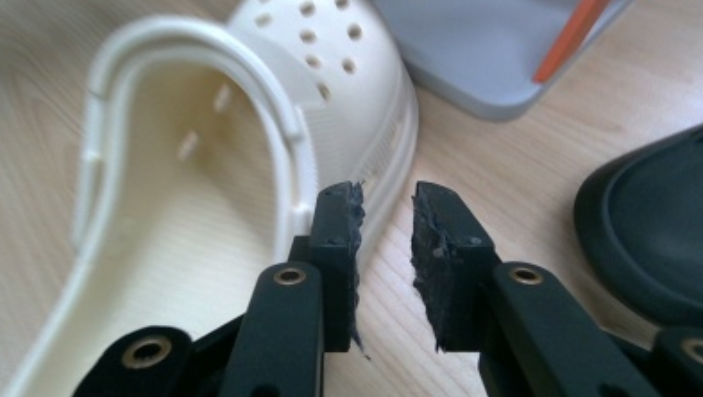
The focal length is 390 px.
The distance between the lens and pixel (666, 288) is one hundred thirty-nine millimetres.
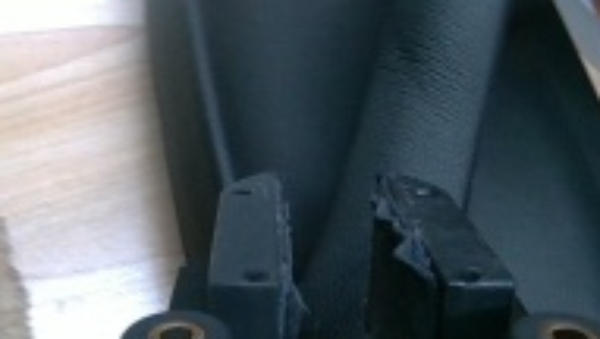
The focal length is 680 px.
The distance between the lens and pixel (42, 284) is one hundred thirty-four millimetres.
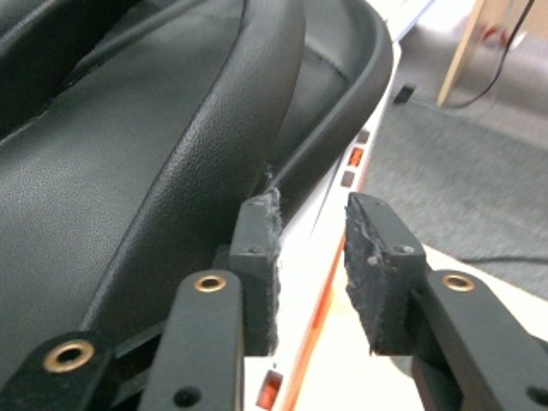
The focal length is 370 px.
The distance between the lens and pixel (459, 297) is sixty-five millimetres.
